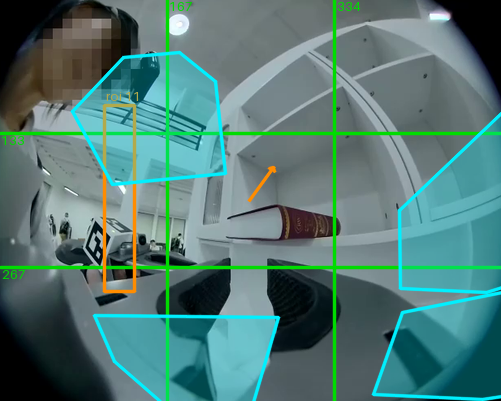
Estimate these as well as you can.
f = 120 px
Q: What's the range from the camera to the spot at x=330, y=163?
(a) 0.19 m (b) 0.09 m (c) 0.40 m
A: (c)
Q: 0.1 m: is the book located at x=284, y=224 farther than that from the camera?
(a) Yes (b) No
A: (a)
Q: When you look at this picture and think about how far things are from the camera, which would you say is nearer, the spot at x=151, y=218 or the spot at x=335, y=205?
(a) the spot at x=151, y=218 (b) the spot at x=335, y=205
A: (b)
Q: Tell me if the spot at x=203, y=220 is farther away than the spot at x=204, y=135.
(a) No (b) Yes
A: (a)
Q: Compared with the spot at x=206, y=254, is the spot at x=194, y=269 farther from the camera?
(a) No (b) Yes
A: (a)
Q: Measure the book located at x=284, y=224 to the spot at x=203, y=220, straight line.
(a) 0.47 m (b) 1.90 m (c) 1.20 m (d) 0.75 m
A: (a)
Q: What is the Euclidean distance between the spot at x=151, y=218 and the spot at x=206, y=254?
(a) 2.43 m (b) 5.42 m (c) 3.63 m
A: (b)
